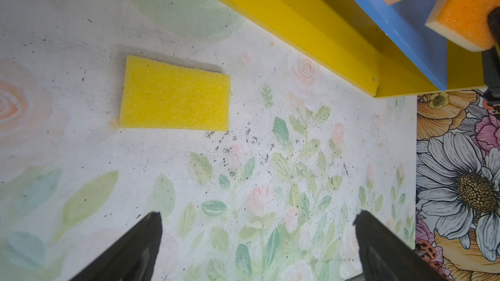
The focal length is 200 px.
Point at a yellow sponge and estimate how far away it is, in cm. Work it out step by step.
Pixel: (175, 93)
Edges: (123, 91), (229, 100)
Size in the image = sqrt((229 - 123)**2 + (100 - 91)**2) = 106 px
Real size ~ 11.4 cm
Distance from the camera = focal length * real size / size in the image = 200 * 11.4 / 106 = 21.5 cm
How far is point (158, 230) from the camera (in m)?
0.091
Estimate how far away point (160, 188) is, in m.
0.226
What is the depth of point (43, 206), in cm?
17.3
